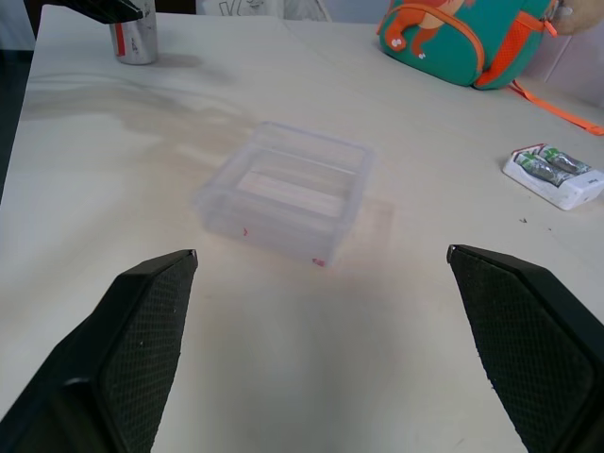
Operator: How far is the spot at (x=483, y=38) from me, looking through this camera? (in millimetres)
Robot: 565 millimetres from the camera.
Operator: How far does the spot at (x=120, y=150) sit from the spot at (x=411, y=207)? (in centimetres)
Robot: Best guess: 25.4 centimetres.
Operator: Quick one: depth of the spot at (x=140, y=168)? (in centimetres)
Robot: 30.0 centimetres, roughly.
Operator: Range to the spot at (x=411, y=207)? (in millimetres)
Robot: Looks like 321 millimetres.
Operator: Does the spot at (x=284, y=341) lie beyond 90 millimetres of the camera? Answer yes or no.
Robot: Yes
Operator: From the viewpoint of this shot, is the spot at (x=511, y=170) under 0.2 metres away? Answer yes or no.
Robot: No
